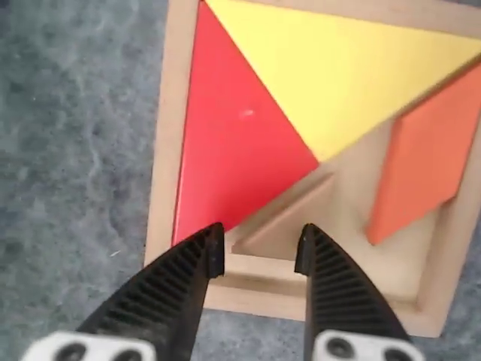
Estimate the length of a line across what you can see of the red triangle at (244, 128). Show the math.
Real span ~ 4.0 cm
Edge pixels: (185, 122), (298, 135)
Span in pixels = sqrt((298 - 185)**2 + (135 - 122)**2) = 114 px
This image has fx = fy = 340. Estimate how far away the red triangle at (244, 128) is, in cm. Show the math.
Depth = focal length * real span / span in pixels = 340 * 4.0 / 114 = 11.9 cm
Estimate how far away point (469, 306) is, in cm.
14.2
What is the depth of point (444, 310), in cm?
13.4
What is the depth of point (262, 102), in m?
0.117
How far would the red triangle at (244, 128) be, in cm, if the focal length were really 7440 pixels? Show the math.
Depth = focal length * real span / span in pixels = 7440 * 4.0 / 114 = 261.1 cm
